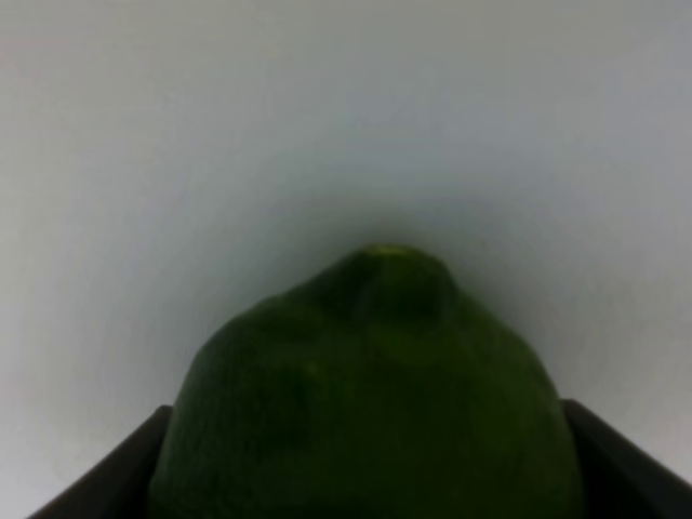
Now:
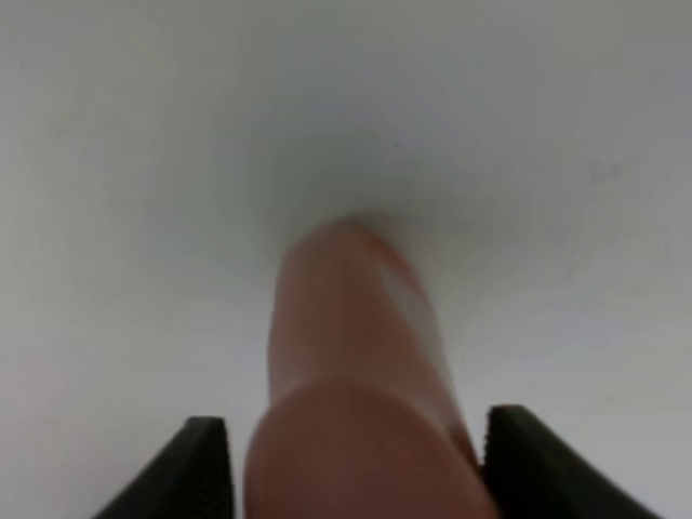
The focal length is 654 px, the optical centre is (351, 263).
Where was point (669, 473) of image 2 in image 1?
out of view
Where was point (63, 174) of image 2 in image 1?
[656, 348]
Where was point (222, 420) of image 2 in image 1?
on the gripper
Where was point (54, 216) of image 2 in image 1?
[645, 398]
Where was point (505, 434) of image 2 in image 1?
on the gripper
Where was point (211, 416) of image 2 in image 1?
on the gripper
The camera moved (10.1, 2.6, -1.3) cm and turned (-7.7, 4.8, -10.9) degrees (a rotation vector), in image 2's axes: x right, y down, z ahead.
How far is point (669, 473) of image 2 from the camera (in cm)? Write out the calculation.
Same point in image 1: out of view, so can't triangulate
Estimated depth ≈ 17.8 cm
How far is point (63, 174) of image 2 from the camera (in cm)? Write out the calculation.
Same point in image 1: (656, 348)
Lens distortion: small
Without the rotation = (656, 348) rotated by (7.7, -4.8, 10.9) degrees = (576, 307)
Shift in x = 576 - 63 = 513 px
Pixels from centre = 576 - 351 = 225 px
Depth = (focal length * move right - pixels from centre * move ahead) / shift = (654 * 10.1 - 225 * (-1.3)) / 513 = (6605.4 - (-292.5)) / 513 = 6897.9 / 513 = 13.4 cm
